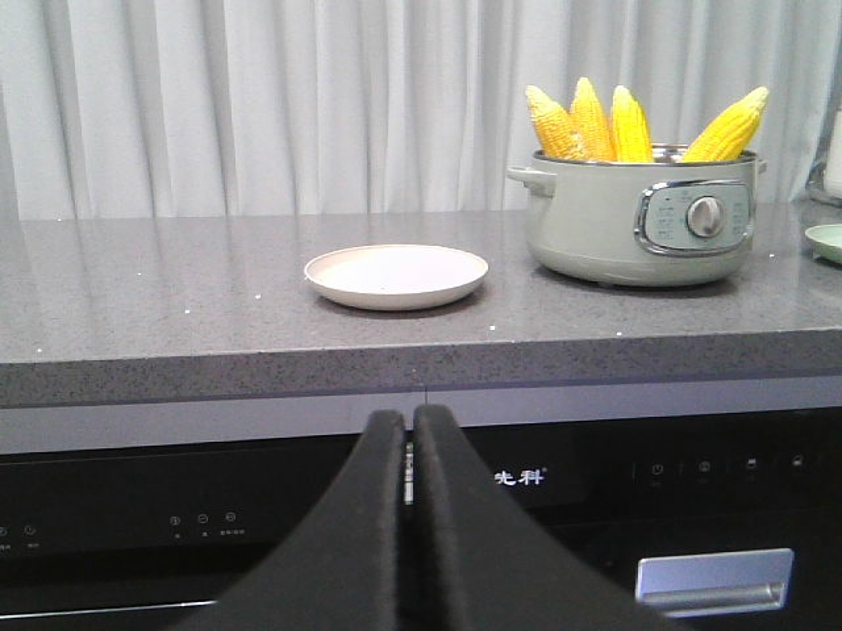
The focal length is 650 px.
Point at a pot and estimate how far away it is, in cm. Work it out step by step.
Pixel: (667, 222)
Edge pixels: (634, 163), (634, 284)
Apparent size = 284 - 163 = 121 px
Physical size ≈ 12.0 cm
Distance = focal length * physical size / apparent size = 650 * 12.0 / 121 = 64.5 cm
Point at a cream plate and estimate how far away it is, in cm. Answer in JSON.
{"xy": [825, 242], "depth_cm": 76.3}
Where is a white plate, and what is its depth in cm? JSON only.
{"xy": [396, 276], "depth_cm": 72.4}
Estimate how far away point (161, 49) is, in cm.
104.9
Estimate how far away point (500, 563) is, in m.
0.070
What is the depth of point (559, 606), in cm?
6.1
